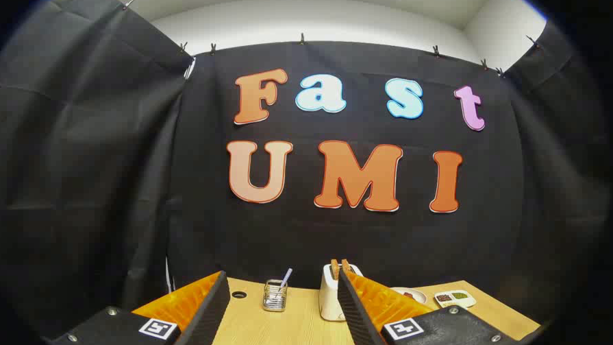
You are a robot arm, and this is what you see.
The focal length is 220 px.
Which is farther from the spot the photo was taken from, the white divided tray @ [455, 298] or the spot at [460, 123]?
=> The spot at [460, 123].
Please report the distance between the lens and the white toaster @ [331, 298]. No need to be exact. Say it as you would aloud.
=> Fifty centimetres.
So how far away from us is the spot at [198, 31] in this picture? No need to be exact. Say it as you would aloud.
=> One hundred forty-four centimetres.
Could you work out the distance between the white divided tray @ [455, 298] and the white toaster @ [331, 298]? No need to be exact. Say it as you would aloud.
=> Fifty-four centimetres.
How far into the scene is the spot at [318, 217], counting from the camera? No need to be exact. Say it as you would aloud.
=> Eighty-five centimetres.
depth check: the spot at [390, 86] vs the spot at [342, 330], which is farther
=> The spot at [390, 86].
